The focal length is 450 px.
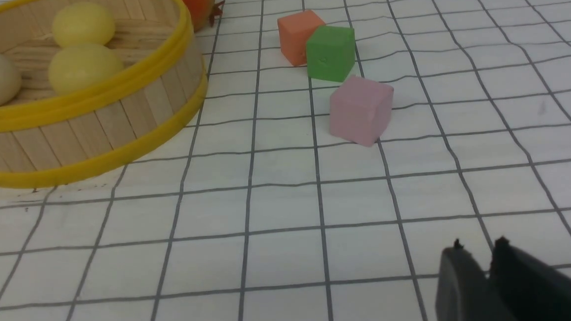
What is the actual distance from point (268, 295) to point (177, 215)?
3.51 inches

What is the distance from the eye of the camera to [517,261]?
9.6cm

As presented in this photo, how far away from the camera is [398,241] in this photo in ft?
0.86

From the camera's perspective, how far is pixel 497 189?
0.28 meters

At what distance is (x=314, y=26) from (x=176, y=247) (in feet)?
0.75

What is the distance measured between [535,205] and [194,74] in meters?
0.27

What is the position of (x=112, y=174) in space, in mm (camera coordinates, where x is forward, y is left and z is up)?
(338, 127, -11)

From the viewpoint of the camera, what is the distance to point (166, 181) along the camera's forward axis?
1.065 ft

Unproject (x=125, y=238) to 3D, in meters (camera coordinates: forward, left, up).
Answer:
(0.292, 0.103, -0.050)

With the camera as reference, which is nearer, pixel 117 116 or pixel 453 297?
pixel 453 297

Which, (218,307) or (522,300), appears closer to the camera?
(522,300)

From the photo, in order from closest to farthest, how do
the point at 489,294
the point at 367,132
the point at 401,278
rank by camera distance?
the point at 489,294, the point at 401,278, the point at 367,132

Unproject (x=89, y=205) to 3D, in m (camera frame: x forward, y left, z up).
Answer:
(0.318, 0.136, -0.031)

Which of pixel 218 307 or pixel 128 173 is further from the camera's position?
pixel 128 173

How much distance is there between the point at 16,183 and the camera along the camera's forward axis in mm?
332

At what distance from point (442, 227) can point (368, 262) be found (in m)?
0.05

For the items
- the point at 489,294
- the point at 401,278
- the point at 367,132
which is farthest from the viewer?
the point at 367,132

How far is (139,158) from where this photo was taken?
347mm

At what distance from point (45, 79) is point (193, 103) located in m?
0.14

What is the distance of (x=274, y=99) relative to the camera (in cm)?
38.3

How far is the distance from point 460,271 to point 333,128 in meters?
0.24

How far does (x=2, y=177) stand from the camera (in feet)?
1.08

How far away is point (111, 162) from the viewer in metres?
0.34
